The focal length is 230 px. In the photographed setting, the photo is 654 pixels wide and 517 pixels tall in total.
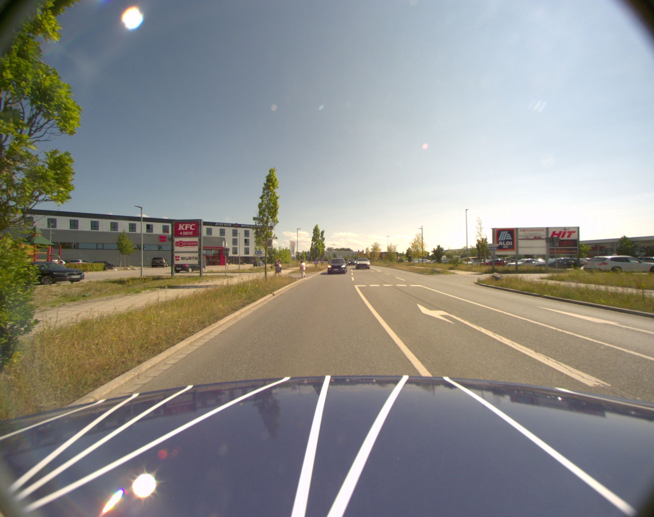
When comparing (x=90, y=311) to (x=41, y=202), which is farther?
(x=90, y=311)

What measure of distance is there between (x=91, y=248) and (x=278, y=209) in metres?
50.5

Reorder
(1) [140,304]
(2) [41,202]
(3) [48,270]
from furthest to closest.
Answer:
(3) [48,270] → (1) [140,304] → (2) [41,202]

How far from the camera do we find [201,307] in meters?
7.02

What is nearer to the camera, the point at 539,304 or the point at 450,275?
the point at 539,304

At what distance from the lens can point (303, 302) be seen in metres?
8.97

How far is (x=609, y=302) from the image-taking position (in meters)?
7.60

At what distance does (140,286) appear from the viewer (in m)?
15.2

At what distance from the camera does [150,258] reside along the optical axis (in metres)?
46.8

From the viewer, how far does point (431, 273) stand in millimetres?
23193

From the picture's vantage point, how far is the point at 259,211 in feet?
44.4

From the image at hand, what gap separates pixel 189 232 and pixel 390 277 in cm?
1655

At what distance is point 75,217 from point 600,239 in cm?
13750

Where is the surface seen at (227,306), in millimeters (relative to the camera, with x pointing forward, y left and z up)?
(7441, 3249, -1476)

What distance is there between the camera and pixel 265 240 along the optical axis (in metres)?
13.6

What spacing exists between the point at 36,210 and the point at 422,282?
16.6 metres

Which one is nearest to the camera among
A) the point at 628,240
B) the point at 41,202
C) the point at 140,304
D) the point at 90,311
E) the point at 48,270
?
the point at 41,202

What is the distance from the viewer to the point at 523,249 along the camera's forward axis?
23347 millimetres

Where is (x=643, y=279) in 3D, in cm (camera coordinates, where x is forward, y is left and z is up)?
(1261, -1732, -98)

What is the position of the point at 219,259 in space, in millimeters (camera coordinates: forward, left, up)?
(56358, 26683, 484)

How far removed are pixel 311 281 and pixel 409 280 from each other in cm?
755

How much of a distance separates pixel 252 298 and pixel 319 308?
2.67 m

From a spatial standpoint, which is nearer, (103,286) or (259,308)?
(259,308)
